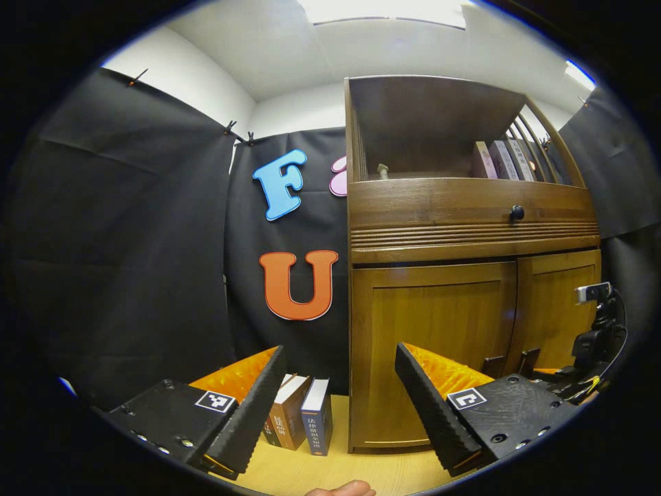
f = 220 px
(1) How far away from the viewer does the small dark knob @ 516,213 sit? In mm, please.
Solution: approx. 239 millimeters
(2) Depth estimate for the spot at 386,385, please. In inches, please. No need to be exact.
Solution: approx. 11 inches
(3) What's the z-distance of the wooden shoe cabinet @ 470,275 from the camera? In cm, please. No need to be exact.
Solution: approx. 27 centimeters
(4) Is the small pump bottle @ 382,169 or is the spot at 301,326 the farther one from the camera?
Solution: the spot at 301,326
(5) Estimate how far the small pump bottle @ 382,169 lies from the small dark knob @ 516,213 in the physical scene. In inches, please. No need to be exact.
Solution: approx. 18 inches
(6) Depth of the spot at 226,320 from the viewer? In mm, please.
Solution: approx. 715 millimeters
